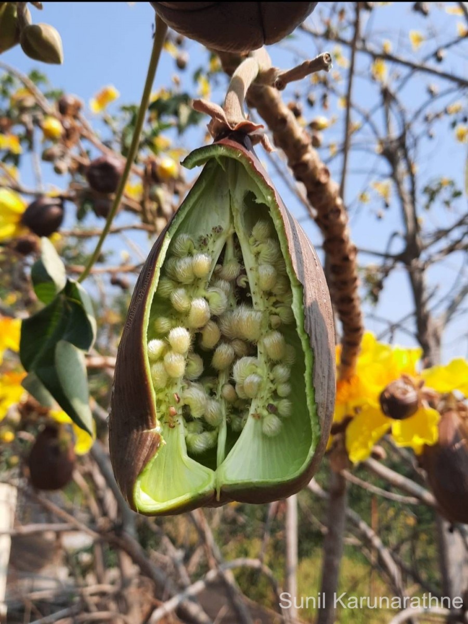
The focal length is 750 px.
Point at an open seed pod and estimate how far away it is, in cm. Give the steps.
Location: (224, 349)
Opposite edges: (206, 505), (246, 140)
Span in pixels = √((246 - 206)² + (505 - 140)²) = 367 px
Physical span ≈ 8.7 cm
Depth = focal length · physical span / span in pixels = 750 · 8.7 / 367 = 17.8 cm
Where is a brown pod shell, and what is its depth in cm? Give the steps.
Location: (312, 333)
Opposite edges: (193, 507), (249, 142)
Span in pixels = √((249 - 193)² + (507 - 142)²) = 369 px
Physical span ≈ 8.0 cm
Depth = focal length · physical span / span in pixels = 750 · 8.0 / 369 = 16.3 cm
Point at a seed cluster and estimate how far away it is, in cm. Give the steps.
Location: (222, 336)
Opposite edges: (212, 446), (231, 230)
Span in pixels = √((231 - 212)² + (446 - 230)²) = 217 px
Physical span ≈ 5.2 cm
Depth = focal length · physical span / span in pixels = 750 · 5.2 / 217 = 18.0 cm
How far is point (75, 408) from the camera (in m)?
0.21
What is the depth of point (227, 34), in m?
0.15
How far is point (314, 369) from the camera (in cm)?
16.3
